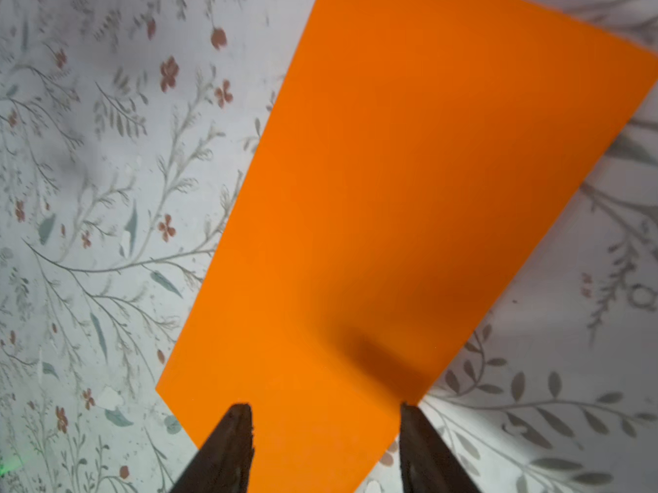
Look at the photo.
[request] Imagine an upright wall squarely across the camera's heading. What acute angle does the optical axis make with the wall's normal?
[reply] 62 degrees
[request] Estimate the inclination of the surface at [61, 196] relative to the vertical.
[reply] 90 degrees
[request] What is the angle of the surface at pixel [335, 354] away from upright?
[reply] 88 degrees
